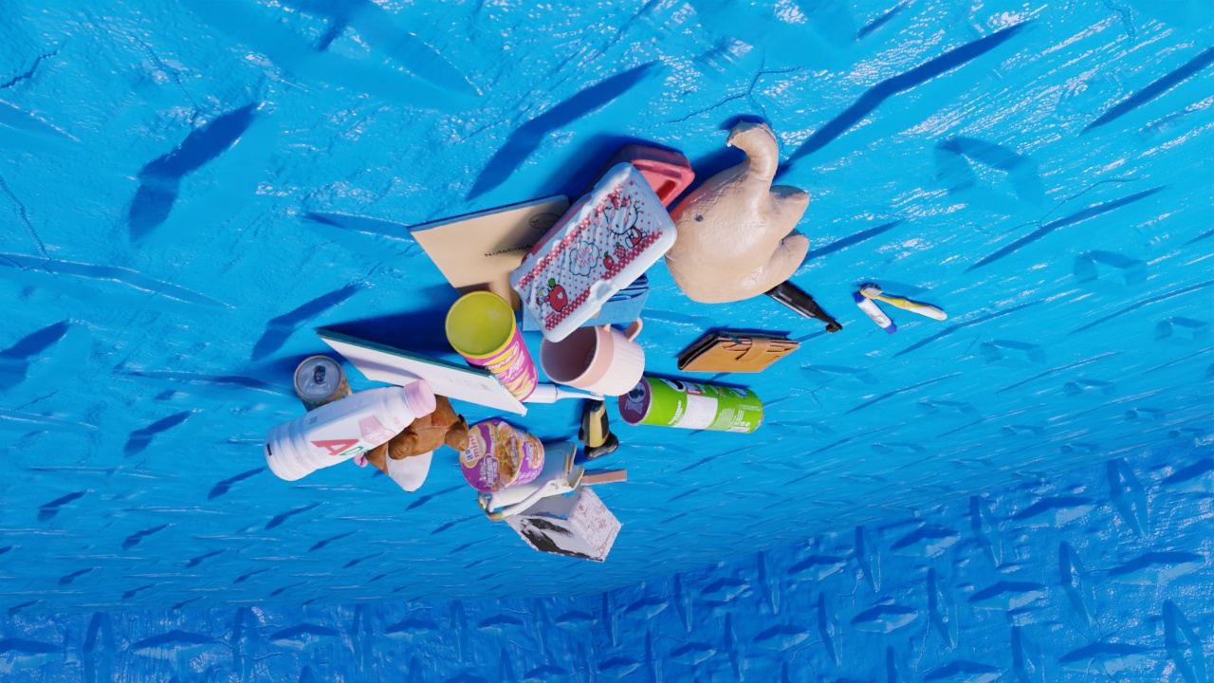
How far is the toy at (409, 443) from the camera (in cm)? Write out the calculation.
Opposite edges: (362, 465), (446, 397)
Physical size parallel to the image plane ~ 14.9 cm
Size in pixels = sqrt((446 - 362)**2 + (465 - 397)**2) = 108 px
Focal length ~ 870 px
Distance = focal length * physical size / size in pixels = 870 * 14.9 / 108 = 120.0 cm
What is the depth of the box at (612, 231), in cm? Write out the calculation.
Opposite edges: (684, 156), (531, 323)
Physical size parallel to the image plane ~ 19.9 cm
Size in pixels = sqrt((684 - 531)**2 + (323 - 156)**2) = 226 px
Distance = focal length * physical size / size in pixels = 870 * 19.9 / 226 = 76.6 cm
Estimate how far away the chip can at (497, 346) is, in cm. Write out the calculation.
Opposite edges: (455, 302), (537, 384)
Physical size parallel to the image plane ~ 13.0 cm
Size in pixels = sqrt((537 - 455)**2 + (384 - 302)**2) = 116 px
Distance = focal length * physical size / size in pixels = 870 * 13.0 / 116 = 97.5 cm
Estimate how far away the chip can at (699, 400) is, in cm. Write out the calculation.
Opposite edges: (618, 398), (763, 409)
Physical size parallel to the image plane ~ 21.4 cm
Size in pixels = sqrt((763 - 618)**2 + (409 - 398)**2) = 145 px
Distance = focal length * physical size / size in pixels = 870 * 21.4 / 145 = 128.4 cm
